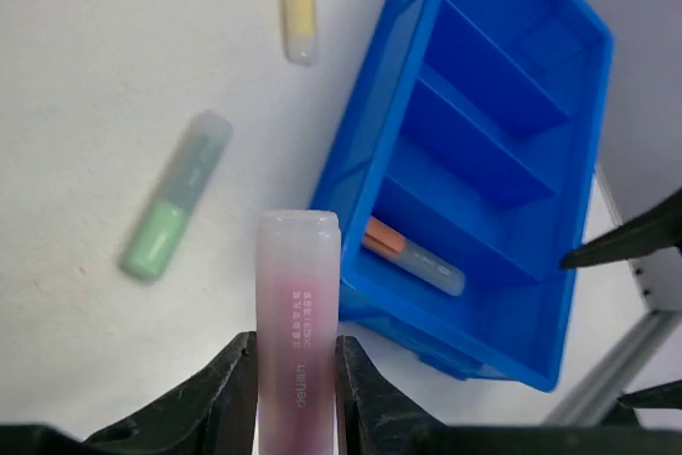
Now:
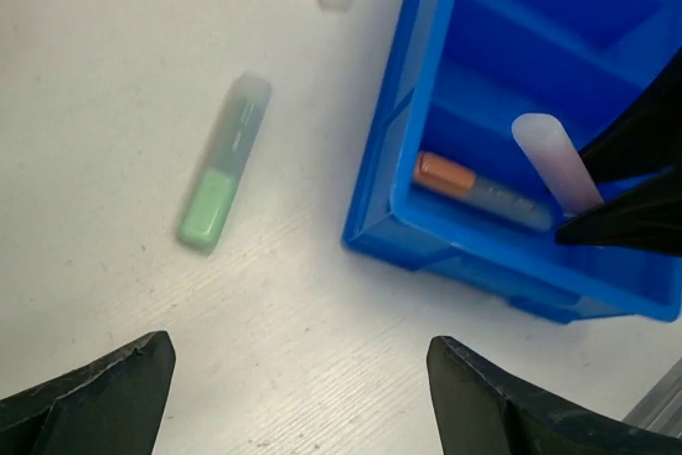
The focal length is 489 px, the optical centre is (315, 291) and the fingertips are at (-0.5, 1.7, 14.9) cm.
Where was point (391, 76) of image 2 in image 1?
[343, 138]
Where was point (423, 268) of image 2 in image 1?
[352, 320]
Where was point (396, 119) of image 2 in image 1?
[345, 181]
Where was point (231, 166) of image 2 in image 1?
[183, 201]
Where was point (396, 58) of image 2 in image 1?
[349, 122]
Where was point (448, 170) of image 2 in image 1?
[384, 234]
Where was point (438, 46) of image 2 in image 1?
[395, 127]
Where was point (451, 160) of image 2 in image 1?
[388, 225]
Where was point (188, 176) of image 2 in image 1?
[138, 203]
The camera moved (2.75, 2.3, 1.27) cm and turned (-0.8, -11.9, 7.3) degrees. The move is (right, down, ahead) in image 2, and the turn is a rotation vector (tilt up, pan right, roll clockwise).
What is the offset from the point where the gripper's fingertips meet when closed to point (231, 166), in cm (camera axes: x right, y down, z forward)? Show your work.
In image 1: (183, 201)
Lens distortion: small
Corrected for the turn = (183, 201) rotated by (0.8, 11.9, -7.3) degrees = (277, 208)
Shift in x = 277 - 231 = 46 px
Pixels from centre = 277 - 315 = -38 px
Depth = (focal length * move right - pixels from centre * move ahead) / shift = (489 * 2.75 - (-38) * 1.27) / 46 = (1344.75 - (-48.26)) / 46 = 1393.01 / 46 = 30.3 cm
Right of the camera = (x - centre x) * depth / focal length = (231 - 315) * 30.3 / 489 = -5.2 cm
Down from the camera = (y - centre y) * depth / focal length = (166 - 291) * 30.3 / 489 = -7.7 cm
Offset = (right, down, depth) - fingertips = (-5.2, -7.7, 30.3) - (-0.5, 1.7, 14.9) = (-4.7, -9.4, 15.4) cm
Between the fingers? no
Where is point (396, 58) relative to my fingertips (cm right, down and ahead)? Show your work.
In image 1: (349, 122)
Lens distortion: small
Corrected for the turn = (349, 122) rotated by (0.8, 11.9, -7.3) degrees = (431, 99)
Shift in y = 99 - 58 = 41 px
Pixels from centre = 99 - 291 = -192 px
Depth = (focal length * move down - pixels from centre * move ahead) / shift = (489 * 2.3 - (-192) * 1.27) / 41 = (1124.7 - (-243.84)) / 41 = 1368.54 / 41 = 33.4 cm
Right of the camera = (x - centre x) * depth / focal length = (396 - 315) * 33.4 / 489 = 5.5 cm
Down from the camera = (y - centre y) * depth / focal length = (58 - 291) * 33.4 / 489 = -15.9 cm
Offset = (right, down, depth) - fingertips = (5.5, -15.9, 33.4) - (-0.5, 1.7, 14.9) = (6.0, -17.6, 18.5) cm
Between the fingers? no
